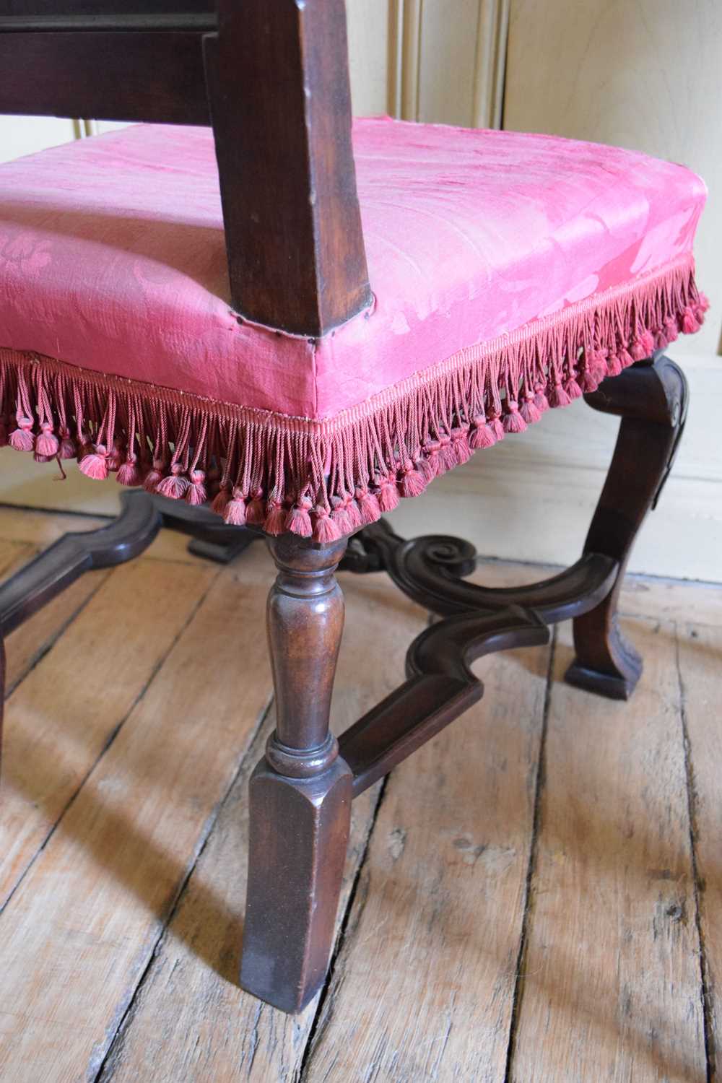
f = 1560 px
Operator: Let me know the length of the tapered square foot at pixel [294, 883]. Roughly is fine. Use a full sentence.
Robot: The longest side of the tapered square foot at pixel [294, 883] is approximately 151 mm.
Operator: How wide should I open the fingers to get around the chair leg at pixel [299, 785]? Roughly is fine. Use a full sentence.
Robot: The true width of the chair leg at pixel [299, 785] is 64 mm.
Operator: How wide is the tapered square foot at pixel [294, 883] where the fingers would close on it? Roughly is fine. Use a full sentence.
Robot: The physical width of the tapered square foot at pixel [294, 883] comes out to 59 mm.
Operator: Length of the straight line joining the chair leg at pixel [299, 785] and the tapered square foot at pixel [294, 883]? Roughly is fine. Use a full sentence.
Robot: A straight line from the chair leg at pixel [299, 785] to the tapered square foot at pixel [294, 883] would be 74 mm long.
